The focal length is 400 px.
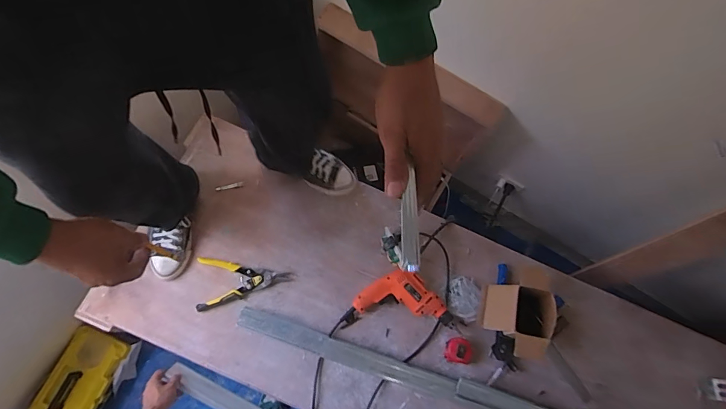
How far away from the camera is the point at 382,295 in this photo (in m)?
1.025

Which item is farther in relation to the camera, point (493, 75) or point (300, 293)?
point (493, 75)

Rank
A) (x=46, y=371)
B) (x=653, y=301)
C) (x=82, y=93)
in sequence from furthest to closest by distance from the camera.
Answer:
(x=653, y=301) > (x=46, y=371) > (x=82, y=93)

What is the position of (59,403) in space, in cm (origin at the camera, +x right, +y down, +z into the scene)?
(-101.3, 66.2, 131.6)

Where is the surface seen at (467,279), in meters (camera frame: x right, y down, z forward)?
(0.275, 0.199, 1.074)

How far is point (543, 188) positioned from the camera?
150.3cm

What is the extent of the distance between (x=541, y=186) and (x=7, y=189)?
1509 millimetres

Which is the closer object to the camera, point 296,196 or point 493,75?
point 296,196

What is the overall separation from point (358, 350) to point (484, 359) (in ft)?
1.053

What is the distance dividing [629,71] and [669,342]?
72.0 cm

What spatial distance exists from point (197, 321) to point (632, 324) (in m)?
1.118

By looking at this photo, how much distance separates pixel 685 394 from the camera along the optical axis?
1.022m

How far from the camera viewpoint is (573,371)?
1018 millimetres

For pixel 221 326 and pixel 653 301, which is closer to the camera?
pixel 221 326

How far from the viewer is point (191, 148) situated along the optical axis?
1124 mm

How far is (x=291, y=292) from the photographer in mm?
1049

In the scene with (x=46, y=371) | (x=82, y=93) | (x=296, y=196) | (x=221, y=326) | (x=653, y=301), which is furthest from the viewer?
(x=653, y=301)

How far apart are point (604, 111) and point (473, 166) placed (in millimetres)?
548

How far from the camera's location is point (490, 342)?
103.5cm

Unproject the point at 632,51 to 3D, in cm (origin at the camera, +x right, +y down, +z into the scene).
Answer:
(69.5, -39.4, 105.5)

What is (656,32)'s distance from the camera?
960 millimetres

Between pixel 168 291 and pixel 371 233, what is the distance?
54.6 cm

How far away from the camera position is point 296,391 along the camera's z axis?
3.134 ft
